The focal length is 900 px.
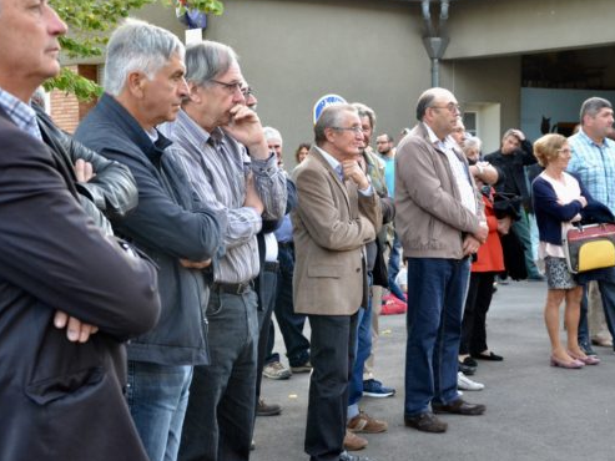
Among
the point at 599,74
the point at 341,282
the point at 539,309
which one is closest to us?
the point at 341,282

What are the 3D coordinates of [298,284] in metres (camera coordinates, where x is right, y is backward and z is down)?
(-0.05, -4.91, 0.30)

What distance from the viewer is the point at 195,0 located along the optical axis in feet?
30.2

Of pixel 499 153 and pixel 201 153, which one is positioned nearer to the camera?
pixel 201 153

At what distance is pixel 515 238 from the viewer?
8.33 m

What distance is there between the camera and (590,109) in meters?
8.05

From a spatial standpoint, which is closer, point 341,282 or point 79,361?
point 79,361

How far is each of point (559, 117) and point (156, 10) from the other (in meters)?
9.83

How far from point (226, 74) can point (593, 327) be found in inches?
238

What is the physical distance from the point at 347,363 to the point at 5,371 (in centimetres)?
311

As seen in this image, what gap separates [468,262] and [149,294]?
4444 mm

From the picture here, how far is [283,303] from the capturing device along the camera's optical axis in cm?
753

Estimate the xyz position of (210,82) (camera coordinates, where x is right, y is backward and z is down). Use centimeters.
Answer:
(-39, -361, -59)

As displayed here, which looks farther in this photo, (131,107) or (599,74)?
(599,74)

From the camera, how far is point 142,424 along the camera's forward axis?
3.01 metres

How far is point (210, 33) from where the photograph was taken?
50.2 ft

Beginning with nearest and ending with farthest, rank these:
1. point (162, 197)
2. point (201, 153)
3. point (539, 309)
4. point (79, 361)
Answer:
point (79, 361) → point (162, 197) → point (201, 153) → point (539, 309)

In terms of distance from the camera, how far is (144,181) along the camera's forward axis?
2.97m

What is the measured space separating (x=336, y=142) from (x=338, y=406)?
1.45m

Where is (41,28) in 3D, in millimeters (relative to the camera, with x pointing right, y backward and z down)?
(-599, -2026, -457)

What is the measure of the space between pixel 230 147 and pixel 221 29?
12025 mm

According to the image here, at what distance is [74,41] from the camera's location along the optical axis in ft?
31.8

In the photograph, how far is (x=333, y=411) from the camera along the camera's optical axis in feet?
15.7
